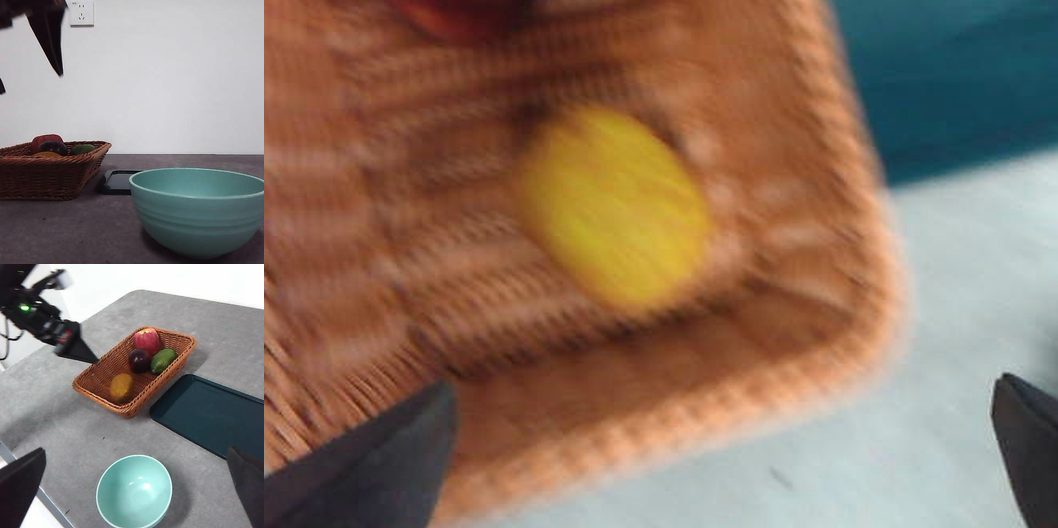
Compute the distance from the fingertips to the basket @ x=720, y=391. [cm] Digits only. 10.2
